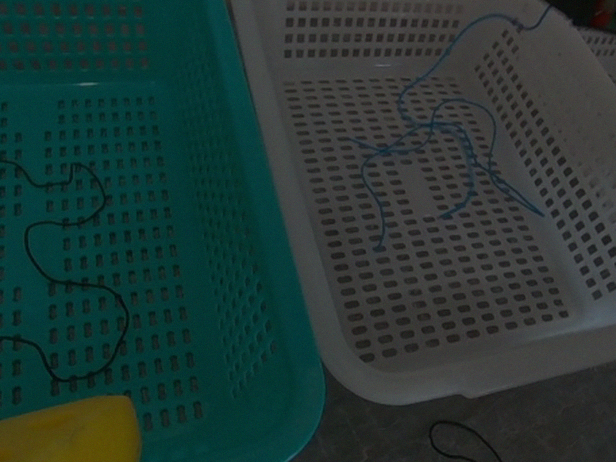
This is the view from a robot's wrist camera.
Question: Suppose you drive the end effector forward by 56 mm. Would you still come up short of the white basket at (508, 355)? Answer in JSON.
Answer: {"estimate": true}

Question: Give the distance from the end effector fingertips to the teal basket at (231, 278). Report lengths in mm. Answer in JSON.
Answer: {"estimate_mm": 221}

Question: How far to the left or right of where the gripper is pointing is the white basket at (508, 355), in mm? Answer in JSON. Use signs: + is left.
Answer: {"left_mm": -65}

